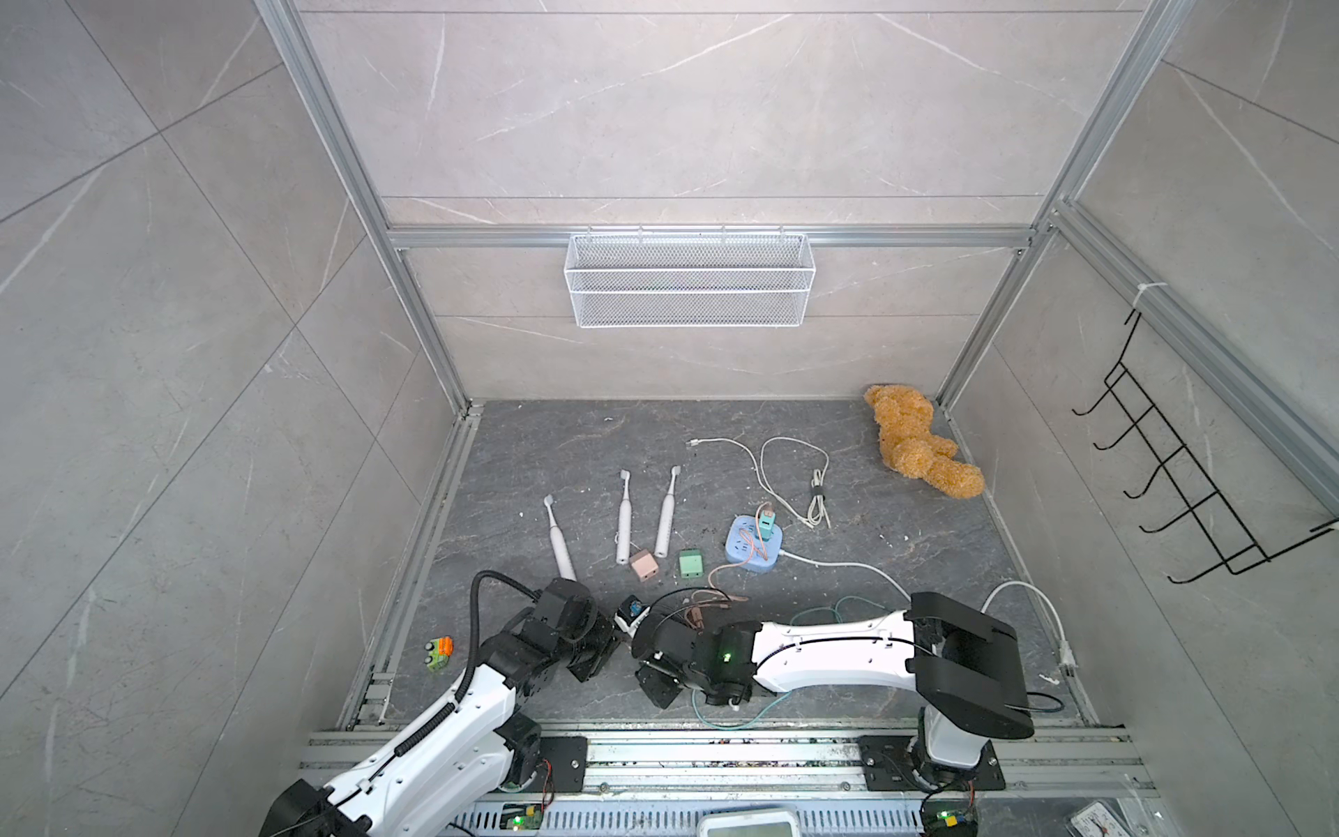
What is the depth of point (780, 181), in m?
0.87
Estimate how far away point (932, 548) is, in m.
0.99
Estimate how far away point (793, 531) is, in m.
1.01
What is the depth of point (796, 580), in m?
0.94
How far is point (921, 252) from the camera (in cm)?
97.7
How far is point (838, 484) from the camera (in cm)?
108.3
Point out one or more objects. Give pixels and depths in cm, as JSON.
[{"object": "pink charger plug", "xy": [645, 566], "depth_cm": 93.8}, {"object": "white wire mesh basket", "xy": [612, 272], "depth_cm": 87.4}, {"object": "brown teddy bear", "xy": [904, 417], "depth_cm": 108.4}]
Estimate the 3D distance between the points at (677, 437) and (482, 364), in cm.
48.6
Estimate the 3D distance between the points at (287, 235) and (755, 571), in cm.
91.0
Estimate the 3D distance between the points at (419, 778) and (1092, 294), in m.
1.14
